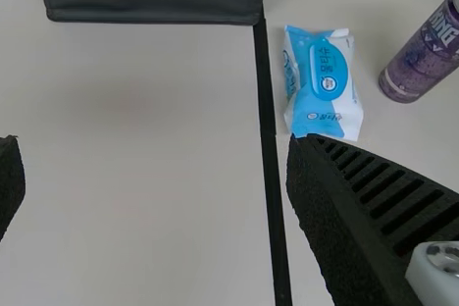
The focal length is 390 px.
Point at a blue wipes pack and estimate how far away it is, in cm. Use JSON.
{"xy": [325, 106], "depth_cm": 43.7}
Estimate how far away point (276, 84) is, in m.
0.504
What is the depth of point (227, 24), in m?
0.542
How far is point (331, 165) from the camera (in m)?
0.095
